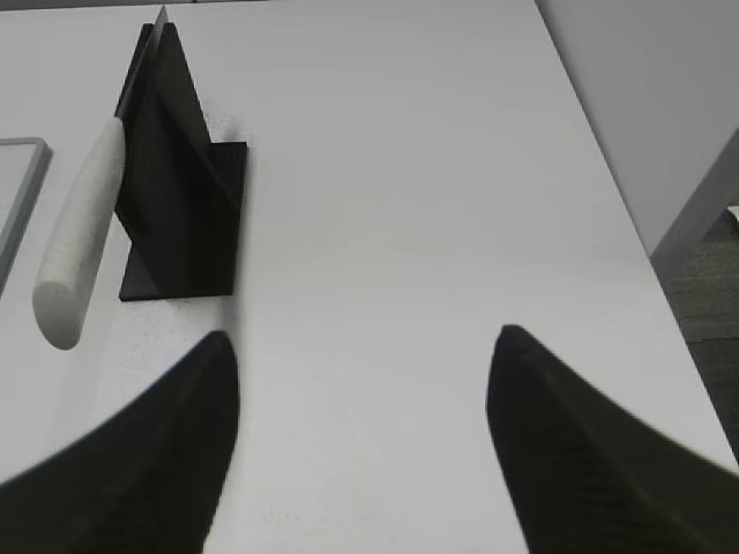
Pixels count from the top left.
Operator: From this vantage point, how far off is the spot at column 460, row 517?
A: 32.6 cm
B: 14.9 cm
C: 71.2 cm
D: 6.8 cm
Robot: A
Operator: What distance is the spot at column 629, row 107 from the camera at?
A: 44.9 cm
B: 25.2 cm
Robot: A
Operator: depth from camera for the spot at column 129, row 413
A: 15.0 cm
B: 8.3 cm
Robot: B
